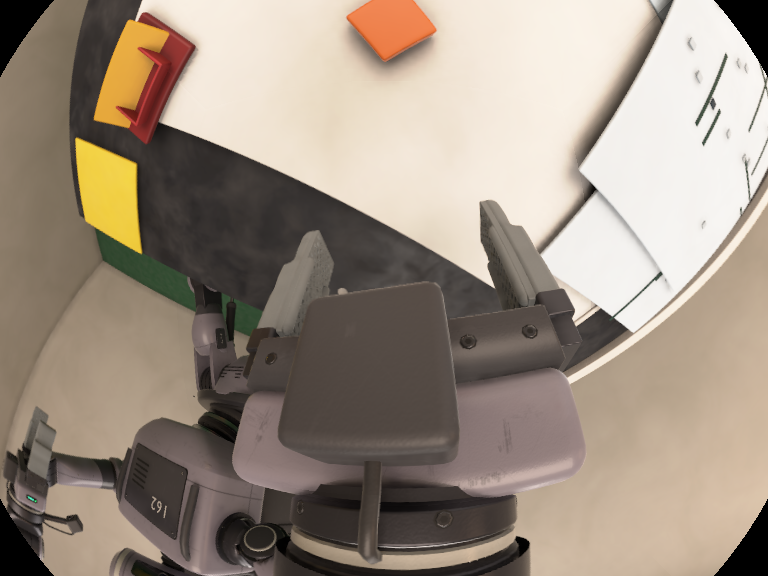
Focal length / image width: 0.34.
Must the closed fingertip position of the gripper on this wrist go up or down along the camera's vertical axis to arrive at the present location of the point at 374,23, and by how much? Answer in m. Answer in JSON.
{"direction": "up", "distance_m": 0.115}

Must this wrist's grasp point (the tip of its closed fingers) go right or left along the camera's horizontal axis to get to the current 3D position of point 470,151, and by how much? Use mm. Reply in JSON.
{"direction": "right", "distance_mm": 52}

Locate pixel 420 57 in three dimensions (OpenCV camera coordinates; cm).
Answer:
(2.3, -14.5, 12.0)

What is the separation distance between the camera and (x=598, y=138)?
138 millimetres

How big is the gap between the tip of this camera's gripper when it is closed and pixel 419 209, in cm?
5.9

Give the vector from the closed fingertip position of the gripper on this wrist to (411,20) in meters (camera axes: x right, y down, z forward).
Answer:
(0.005, -0.116, -0.063)

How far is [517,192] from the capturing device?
0.18 m

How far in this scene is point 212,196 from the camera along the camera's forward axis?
208 millimetres

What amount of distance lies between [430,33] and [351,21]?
45mm

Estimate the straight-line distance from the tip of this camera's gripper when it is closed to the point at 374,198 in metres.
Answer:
0.06

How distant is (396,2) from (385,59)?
0.04 metres

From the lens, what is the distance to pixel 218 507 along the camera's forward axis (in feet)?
0.89

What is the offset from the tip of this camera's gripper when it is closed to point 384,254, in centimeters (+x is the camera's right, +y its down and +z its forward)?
(-1.0, 0.0, 10.2)

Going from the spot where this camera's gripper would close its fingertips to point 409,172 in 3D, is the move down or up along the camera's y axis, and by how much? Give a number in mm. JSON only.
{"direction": "up", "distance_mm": 52}

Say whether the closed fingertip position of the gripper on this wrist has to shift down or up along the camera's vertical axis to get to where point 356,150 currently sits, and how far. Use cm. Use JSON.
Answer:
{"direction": "up", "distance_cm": 6.5}

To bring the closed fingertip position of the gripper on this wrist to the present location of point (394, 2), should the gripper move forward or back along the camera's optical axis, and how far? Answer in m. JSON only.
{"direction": "back", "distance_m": 0.071}

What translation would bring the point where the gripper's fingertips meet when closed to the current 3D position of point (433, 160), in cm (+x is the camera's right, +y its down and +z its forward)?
(2.5, -5.9, 1.8)

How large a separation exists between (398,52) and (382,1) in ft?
0.12

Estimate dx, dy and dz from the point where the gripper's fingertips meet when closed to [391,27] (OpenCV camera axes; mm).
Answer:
(-6, -112, -59)

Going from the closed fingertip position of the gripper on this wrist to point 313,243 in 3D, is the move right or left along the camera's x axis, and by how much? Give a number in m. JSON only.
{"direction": "left", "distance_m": 0.050}
